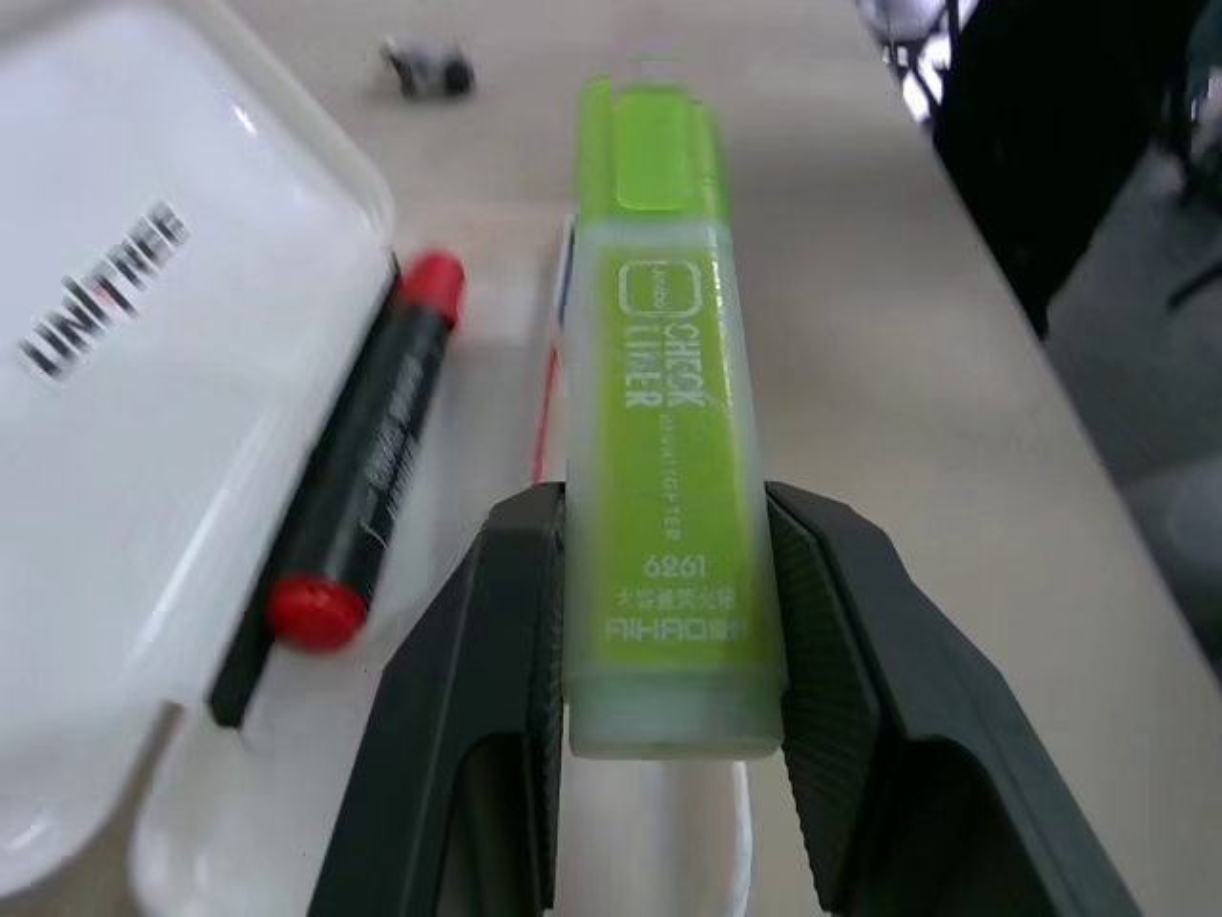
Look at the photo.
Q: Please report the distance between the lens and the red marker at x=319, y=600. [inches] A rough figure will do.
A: 6 in
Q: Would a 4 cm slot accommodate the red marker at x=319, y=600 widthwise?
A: yep
